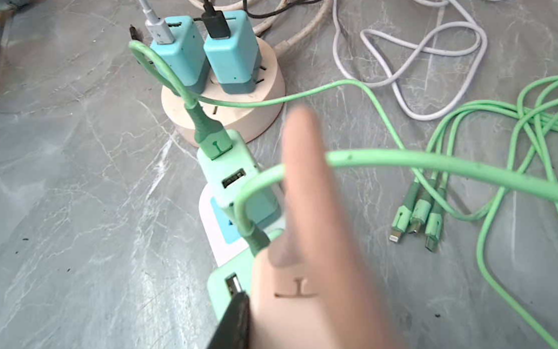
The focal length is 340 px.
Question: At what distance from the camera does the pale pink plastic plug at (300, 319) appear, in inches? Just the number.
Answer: 3.3

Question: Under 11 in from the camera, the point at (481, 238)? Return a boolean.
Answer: true

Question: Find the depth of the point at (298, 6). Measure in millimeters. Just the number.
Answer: 339

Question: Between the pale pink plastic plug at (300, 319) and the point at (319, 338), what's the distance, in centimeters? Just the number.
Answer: 0.7

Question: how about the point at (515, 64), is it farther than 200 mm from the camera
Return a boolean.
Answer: true

